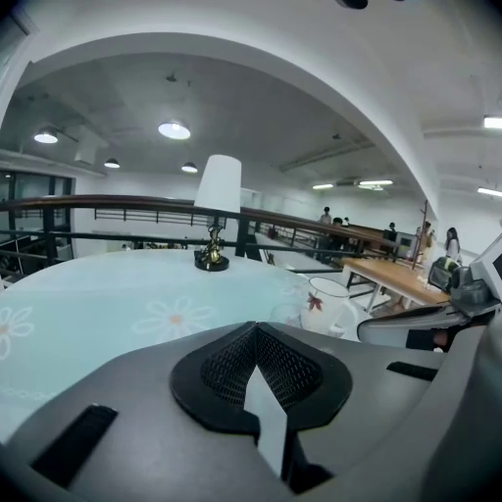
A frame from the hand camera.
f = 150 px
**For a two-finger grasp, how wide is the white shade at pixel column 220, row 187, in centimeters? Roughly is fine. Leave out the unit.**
12

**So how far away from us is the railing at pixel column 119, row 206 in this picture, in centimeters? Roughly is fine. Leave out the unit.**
61

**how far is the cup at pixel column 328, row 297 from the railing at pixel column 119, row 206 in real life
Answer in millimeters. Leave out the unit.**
972

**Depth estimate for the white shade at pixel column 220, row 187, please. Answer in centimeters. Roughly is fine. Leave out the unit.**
42

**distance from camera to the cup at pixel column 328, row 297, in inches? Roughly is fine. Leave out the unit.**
8

